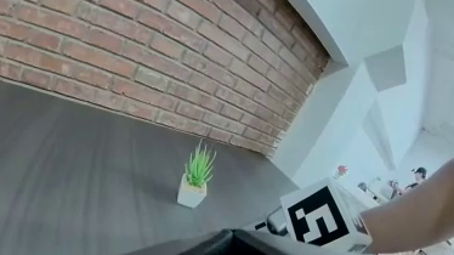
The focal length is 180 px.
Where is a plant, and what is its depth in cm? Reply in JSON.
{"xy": [202, 158], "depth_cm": 36.2}
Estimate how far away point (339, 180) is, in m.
1.631
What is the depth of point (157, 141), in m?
0.547
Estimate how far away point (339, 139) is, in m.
1.030
